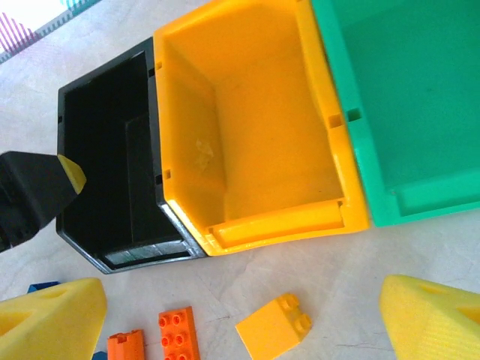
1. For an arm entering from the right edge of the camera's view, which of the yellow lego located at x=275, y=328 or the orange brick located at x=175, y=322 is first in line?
the yellow lego
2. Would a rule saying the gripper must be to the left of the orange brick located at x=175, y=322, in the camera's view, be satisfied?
no
